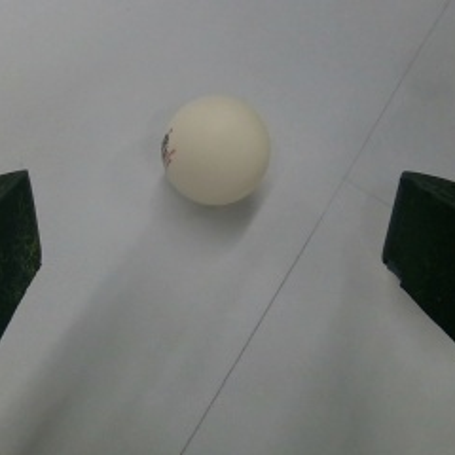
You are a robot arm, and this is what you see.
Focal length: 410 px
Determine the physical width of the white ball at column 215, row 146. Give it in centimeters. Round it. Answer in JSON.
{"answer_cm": 4}
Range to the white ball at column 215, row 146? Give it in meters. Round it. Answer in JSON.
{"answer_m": 0.14}
